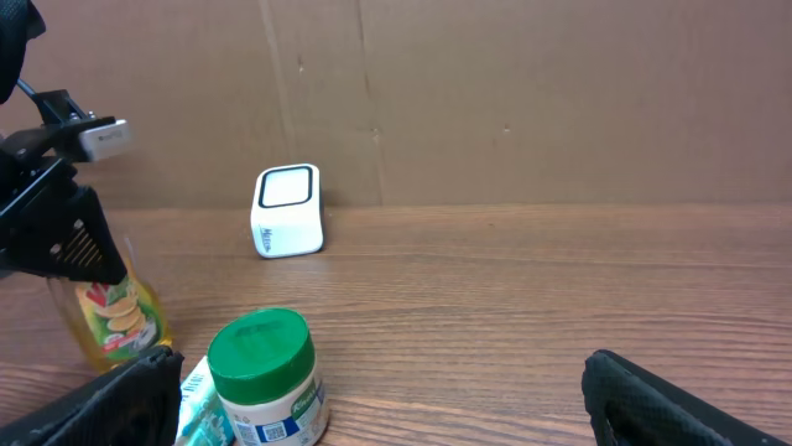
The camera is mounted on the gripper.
Input: Suppose you drive the end effector forward by 20 centimetres. Would you still come up short of the green-lidded white plastic jar @ (262, 357)? Yes or no?
Output: no
Input: From the jaws, how far left or right is the green-lidded white plastic jar @ (262, 357), in cm? Roughly is fine.
Output: 8 left
Input: Which side would I find the bottle @ (111, 314) on relative to my fingers, left or right?
Output: left
Input: how far forward must the claw go to be level with the bottle @ (111, 314)
Measure in cm. Roughly is fine.
Output: 18
